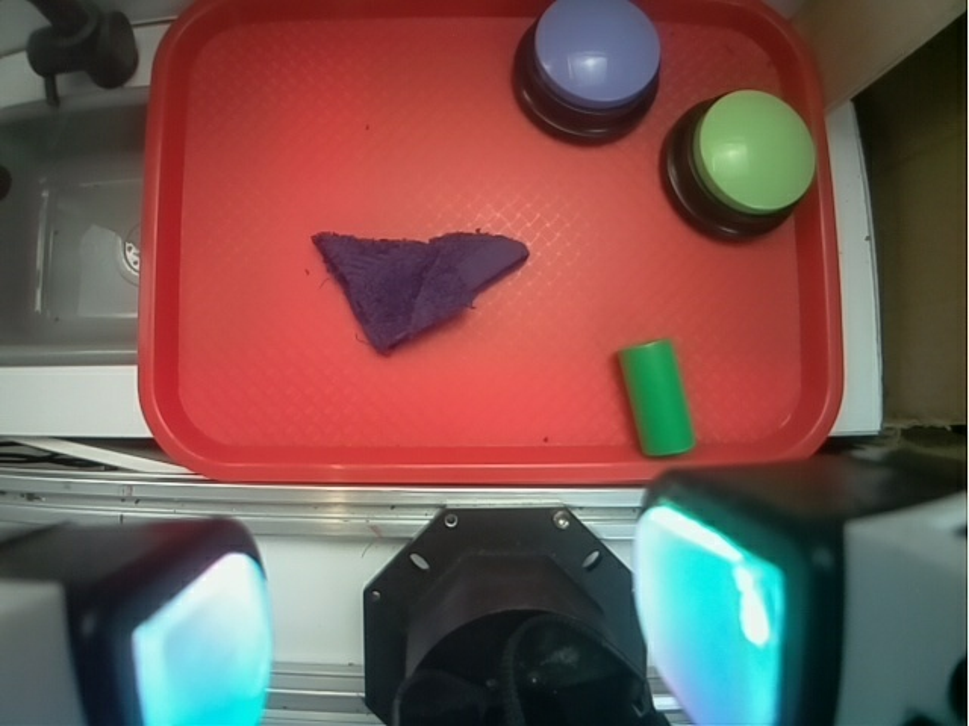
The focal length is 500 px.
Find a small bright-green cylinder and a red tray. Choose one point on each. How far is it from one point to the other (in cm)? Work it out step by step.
Small bright-green cylinder: pixel (654, 397), depth: about 26.7 cm
Red tray: pixel (305, 136), depth: about 29.3 cm
Difference across the image: about 25.0 cm
Depth difference = 29.3 - 26.7 = 2.6 cm
Total distance = sqrt(difference across the image^2 + depth difference^2) = sqrt(25.0^2 + 2.6^2) = 25.1 cm
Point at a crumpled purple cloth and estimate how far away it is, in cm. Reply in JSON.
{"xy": [417, 279], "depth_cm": 26.9}
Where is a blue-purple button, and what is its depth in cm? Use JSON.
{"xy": [598, 50], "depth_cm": 26.2}
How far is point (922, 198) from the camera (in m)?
0.269
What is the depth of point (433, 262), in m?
0.264
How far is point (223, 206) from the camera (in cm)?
29.1
